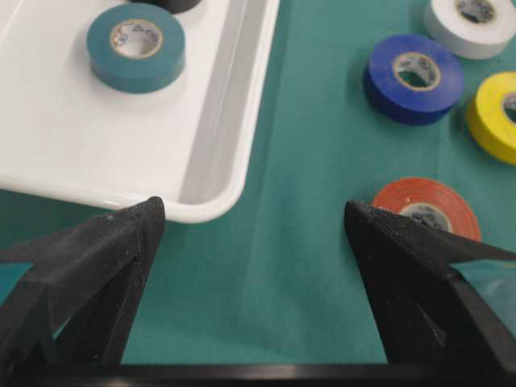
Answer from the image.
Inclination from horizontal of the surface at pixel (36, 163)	2°
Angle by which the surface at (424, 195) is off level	1°
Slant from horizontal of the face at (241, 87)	68°
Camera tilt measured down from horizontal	63°
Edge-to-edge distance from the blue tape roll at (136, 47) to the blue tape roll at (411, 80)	14 cm
